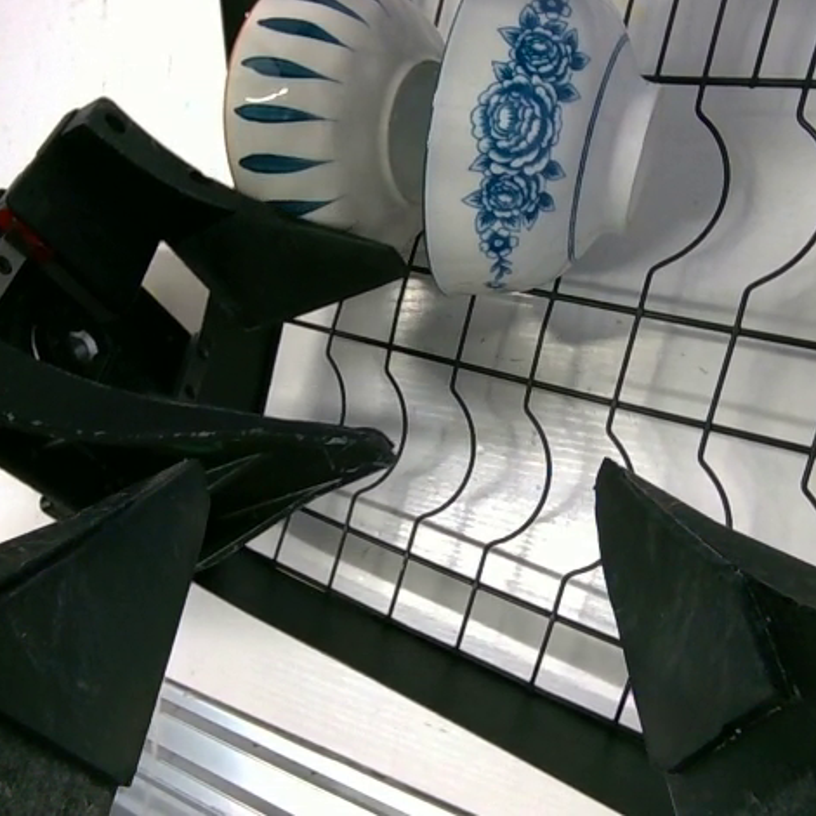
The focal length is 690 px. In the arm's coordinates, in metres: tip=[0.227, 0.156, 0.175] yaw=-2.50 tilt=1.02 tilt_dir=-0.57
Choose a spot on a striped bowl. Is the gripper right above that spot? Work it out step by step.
Striped bowl: pixel (313, 87)
Spot straight below the gripper: (598, 454)
Offset right in the image ≈ -0.067 m
Offset up in the image ≈ 0.127 m
Image right, in the arm's axes = (cos(yaw), sin(yaw)) = (cos(-2.50), sin(-2.50)) = (-0.801, -0.598)
Image up, in the arm's axes = (-sin(yaw), cos(yaw)) = (0.598, -0.801)
Move = offset right * image right + offset up * image up = -0.067 * (-0.801, -0.598) + 0.127 * (0.598, -0.801) = (0.130, -0.062) m
New position = tip + move = (0.227, 0.156) + (0.130, -0.062) = (0.357, 0.094) m
Length of the move = sqrt(0.130^2 + (-0.062)^2) = 0.144 m
Lined up (within 0.02 m)? 0.144 >= 0.02, so no
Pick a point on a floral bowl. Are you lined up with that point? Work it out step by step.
Floral bowl: pixel (519, 141)
Spot straight below the gripper: (598, 454)
Offset right in the image ≈ 0.006 m (measured parallel to the ground, though from here the point appears left of the landing spot)
Offset up in the image ≈ 0.094 m
Image right, in the arm's axes = (cos(yaw), sin(yaw)) = (cos(-2.50), sin(-2.50)) = (-0.801, -0.598)
Image up, in the arm's axes = (-sin(yaw), cos(yaw)) = (0.598, -0.801)
Move = offset right * image right + offset up * image up = 0.006 * (-0.801, -0.598) + 0.094 * (0.598, -0.801) = (0.051, -0.079) m
New position = tip + move = (0.227, 0.156) + (0.051, -0.079) = (0.278, 0.077) m
Length of the move = sqrt(0.051^2 + (-0.079)^2) = 0.094 m
Lined up (within 0.02 m)? 0.094 >= 0.02, so no
